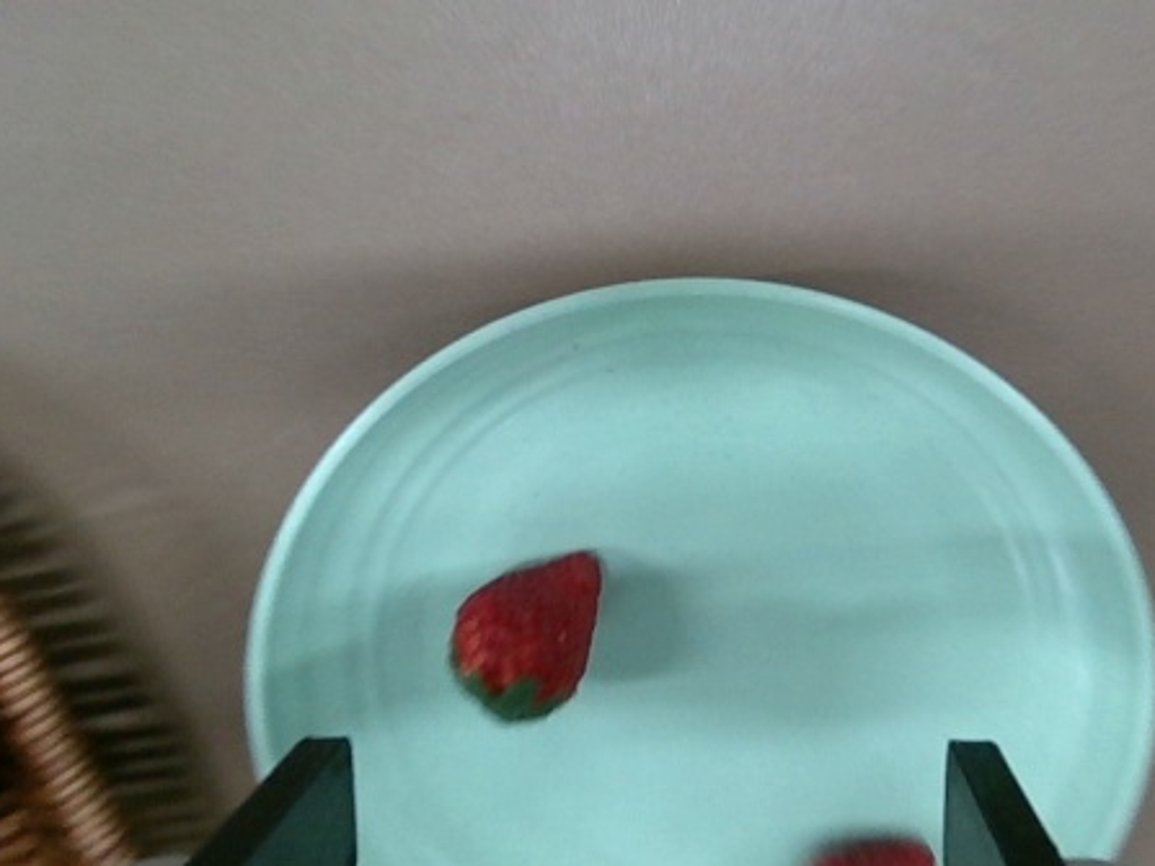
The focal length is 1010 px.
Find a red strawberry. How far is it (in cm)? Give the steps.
Pixel: (520, 642)
Edge pixels: (453, 666), (591, 624)
Size in the image = sqrt((591 - 453)^2 + (666 - 624)^2) = 144 px
True size: about 3.0 cm
Distance from the camera = focal length * true size / size in the image = 1010 * 3.0 / 144 = 21.0 cm
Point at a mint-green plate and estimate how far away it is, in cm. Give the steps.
Pixel: (872, 567)
Edge pixels: (251, 635), (1153, 635)
Size in the image = 1153 - 251 = 902 px
True size: about 19.3 cm
Distance from the camera = focal length * true size / size in the image = 1010 * 19.3 / 902 = 21.6 cm
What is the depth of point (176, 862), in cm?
22.8
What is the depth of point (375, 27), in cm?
20.7
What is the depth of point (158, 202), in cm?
21.5
